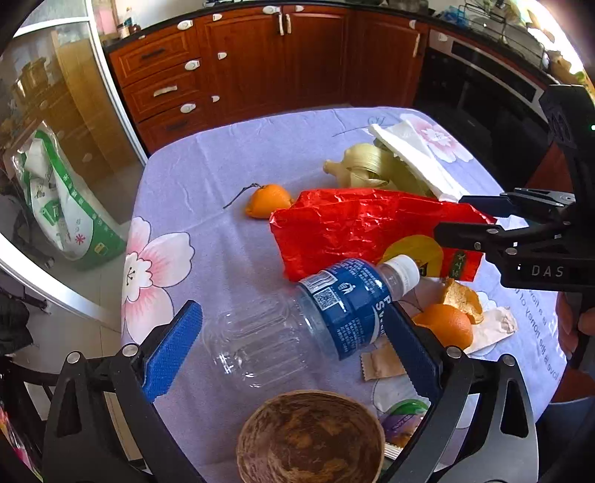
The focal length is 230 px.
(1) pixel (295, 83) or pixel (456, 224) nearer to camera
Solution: Pixel (456, 224) is nearer the lens.
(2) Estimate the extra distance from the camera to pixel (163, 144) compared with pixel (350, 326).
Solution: I'd say 89.8 cm.
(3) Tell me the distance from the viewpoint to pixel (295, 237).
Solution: Pixel (295, 237) sits about 17.4 cm away.
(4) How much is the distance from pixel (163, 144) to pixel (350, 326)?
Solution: Approximately 128.7 cm.
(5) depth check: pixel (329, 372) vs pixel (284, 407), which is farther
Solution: Pixel (329, 372) is more distant.
